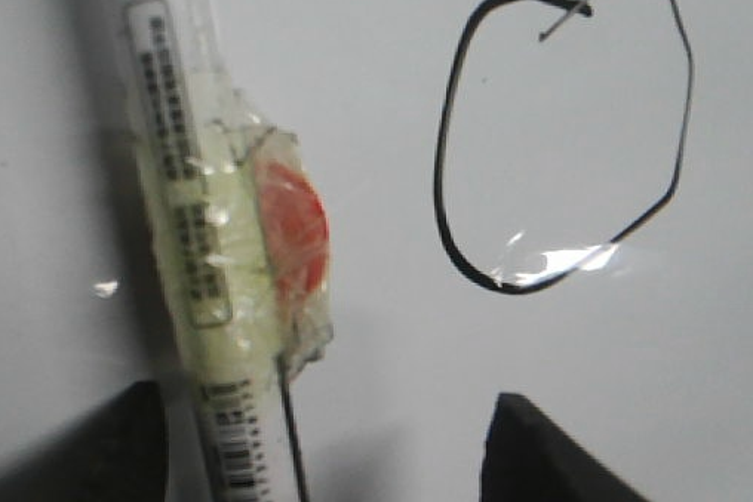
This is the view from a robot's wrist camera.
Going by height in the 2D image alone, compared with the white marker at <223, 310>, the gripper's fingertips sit lower.
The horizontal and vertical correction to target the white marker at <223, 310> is 1.5 cm to the left and 2.4 cm up.
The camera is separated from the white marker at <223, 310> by 10.7 cm.
